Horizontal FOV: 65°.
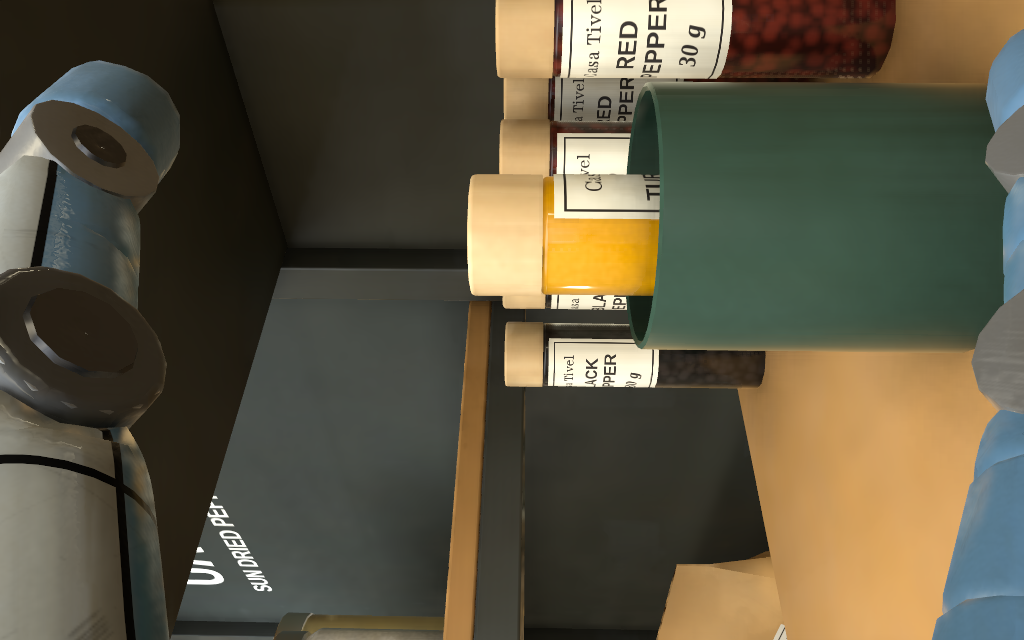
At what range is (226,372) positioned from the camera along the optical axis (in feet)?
1.452

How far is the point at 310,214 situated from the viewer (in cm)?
52.9

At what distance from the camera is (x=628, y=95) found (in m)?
0.356

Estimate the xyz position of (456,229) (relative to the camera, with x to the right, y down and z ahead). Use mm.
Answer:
(-37, -61, 536)

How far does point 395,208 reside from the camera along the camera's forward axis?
52.3 cm

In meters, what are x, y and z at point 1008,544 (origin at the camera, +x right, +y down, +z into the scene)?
(0.031, 0.014, 0.049)

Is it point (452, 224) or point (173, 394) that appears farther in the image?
point (452, 224)

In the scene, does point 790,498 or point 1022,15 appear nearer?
point 1022,15

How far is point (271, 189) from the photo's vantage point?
51.3 cm

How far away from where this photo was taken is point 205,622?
3.617 feet

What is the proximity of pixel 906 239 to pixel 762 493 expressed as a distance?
0.250 meters

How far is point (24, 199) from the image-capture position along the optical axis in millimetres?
71

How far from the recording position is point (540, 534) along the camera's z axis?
878 mm

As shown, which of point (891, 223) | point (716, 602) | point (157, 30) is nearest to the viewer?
point (891, 223)

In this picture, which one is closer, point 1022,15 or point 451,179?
point 1022,15

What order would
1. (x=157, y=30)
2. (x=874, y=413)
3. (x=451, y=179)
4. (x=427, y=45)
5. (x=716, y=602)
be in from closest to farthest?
(x=874, y=413) → (x=157, y=30) → (x=427, y=45) → (x=451, y=179) → (x=716, y=602)

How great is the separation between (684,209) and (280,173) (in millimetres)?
368

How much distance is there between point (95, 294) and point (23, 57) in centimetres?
24.8

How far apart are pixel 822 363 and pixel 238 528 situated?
2.405ft

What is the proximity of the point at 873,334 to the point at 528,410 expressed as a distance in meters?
0.498

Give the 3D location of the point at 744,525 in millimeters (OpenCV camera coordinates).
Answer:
(248, 219, 851)

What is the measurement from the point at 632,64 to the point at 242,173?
0.271 meters

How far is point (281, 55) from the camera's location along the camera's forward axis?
440mm
